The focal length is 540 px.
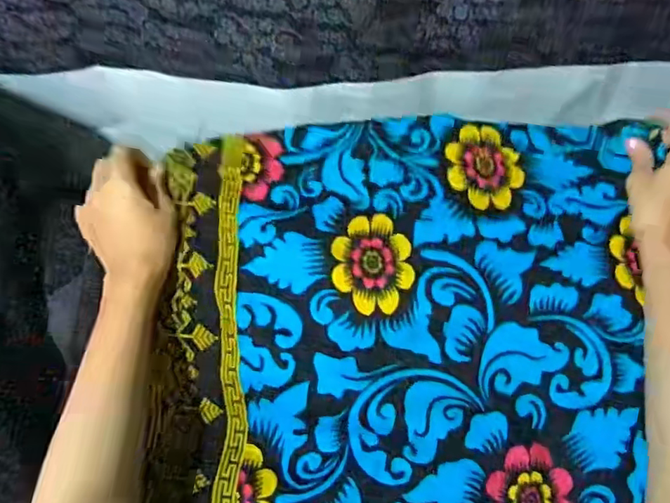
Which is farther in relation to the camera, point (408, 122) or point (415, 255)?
point (408, 122)

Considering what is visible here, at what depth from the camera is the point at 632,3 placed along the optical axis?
0.529 metres

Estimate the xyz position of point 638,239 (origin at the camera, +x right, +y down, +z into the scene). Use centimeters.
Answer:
(26.2, -0.9, 44.5)

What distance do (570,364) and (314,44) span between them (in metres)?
0.397

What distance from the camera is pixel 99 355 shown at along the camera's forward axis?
0.421 meters

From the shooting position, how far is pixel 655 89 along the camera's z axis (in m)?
0.617

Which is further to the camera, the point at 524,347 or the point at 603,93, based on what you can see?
the point at 603,93

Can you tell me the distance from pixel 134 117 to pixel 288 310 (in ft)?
1.381

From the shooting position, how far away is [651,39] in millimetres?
551

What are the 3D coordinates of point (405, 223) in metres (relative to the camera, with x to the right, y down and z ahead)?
(0.062, -0.021, 0.467)

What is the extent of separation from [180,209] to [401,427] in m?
0.286

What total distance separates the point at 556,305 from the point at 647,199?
122 mm

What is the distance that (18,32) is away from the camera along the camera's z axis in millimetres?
619

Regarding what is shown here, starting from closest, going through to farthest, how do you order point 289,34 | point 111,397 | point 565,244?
point 111,397, point 565,244, point 289,34

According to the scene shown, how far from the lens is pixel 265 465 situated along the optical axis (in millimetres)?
437

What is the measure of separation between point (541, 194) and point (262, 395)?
0.299 m

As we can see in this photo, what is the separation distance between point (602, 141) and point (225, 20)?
373 mm

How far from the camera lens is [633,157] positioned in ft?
1.569

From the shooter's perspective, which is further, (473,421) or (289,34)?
(289,34)

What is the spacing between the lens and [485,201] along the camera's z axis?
471 millimetres

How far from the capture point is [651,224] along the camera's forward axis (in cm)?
43.3

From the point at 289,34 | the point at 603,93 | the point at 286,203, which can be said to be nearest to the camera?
the point at 286,203

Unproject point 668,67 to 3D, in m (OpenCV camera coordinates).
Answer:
(0.377, -0.203, 0.606)
